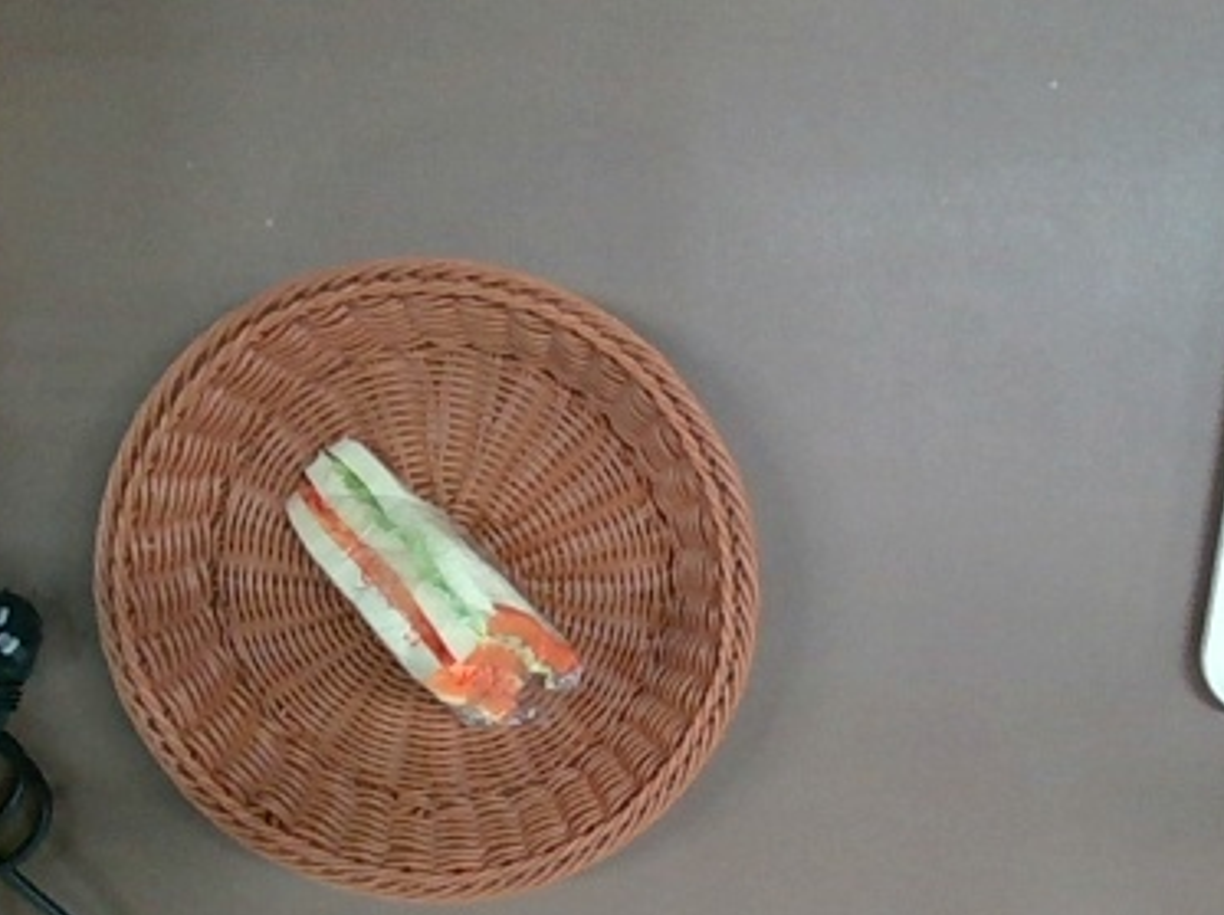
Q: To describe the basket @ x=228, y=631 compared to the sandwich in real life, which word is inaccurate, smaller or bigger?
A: smaller
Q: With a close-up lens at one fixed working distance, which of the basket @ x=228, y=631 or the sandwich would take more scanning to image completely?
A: the basket
